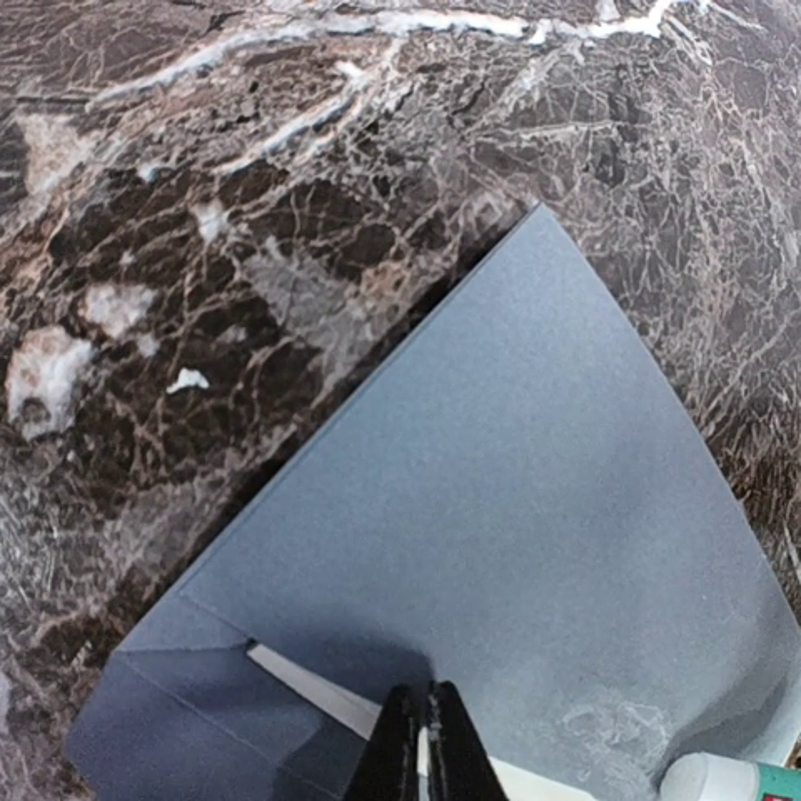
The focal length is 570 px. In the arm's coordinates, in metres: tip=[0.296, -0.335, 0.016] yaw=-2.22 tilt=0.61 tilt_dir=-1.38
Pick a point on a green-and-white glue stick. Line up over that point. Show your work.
Green-and-white glue stick: pixel (700, 776)
Where the gripper would land: (413, 696)
Error right in the picture ≈ 0.076 m
Error up in the picture ≈ -0.046 m
Picture right, in the arm's axes = (cos(yaw), sin(yaw)) = (cos(-2.22), sin(-2.22)) = (-0.605, -0.797)
Picture up, in the arm's axes = (-sin(yaw), cos(yaw)) = (0.797, -0.605)
Move = error right × picture right + error up × picture up = 0.076 × (-0.605, -0.797) + (-0.046) × (0.797, -0.605) = (-0.083, -0.033) m
Goal = tip + move = (0.296, -0.335) + (-0.083, -0.033) = (0.213, -0.368) m
Distance to move = √((-0.083)² + (-0.033)²) = 0.089 m
Lined up to begin with (within 0.02 m)? 0.089 ≥ 0.02, so no
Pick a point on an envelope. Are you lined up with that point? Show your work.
Envelope: pixel (511, 524)
Where the gripper would land: (413, 696)
Error right in the picture ≈ 0.019 m
Error up in the picture ≈ 0.032 m
Picture right, in the arm's axes = (cos(yaw), sin(yaw)) = (cos(-2.22), sin(-2.22)) = (-0.605, -0.797)
Picture up, in the arm's axes = (-sin(yaw), cos(yaw)) = (0.797, -0.605)
Move = error right × picture right + error up × picture up = 0.019 × (-0.605, -0.797) + 0.032 × (0.797, -0.605) = (0.014, -0.035) m
Goal = tip + move = (0.296, -0.335) + (0.014, -0.035) = (0.310, -0.370) m
Distance to move = √(0.014² + (-0.035)²) = 0.038 m
Lined up (within 0.02 m)? 0.038 ≥ 0.02, so no
